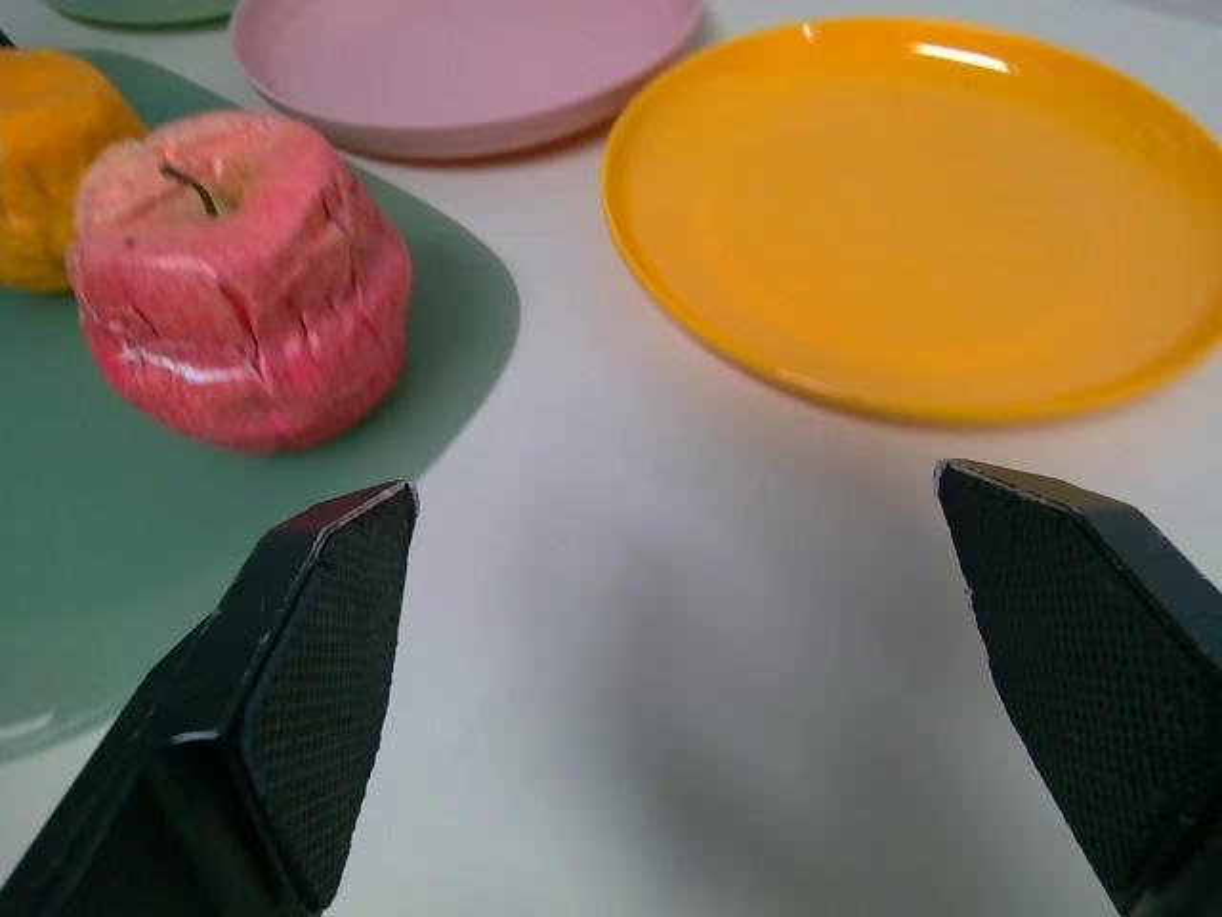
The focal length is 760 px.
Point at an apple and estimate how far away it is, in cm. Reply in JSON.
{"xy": [239, 276], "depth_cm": 15.8}
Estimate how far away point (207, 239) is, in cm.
15.9
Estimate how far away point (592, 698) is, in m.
0.17
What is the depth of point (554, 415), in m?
0.21
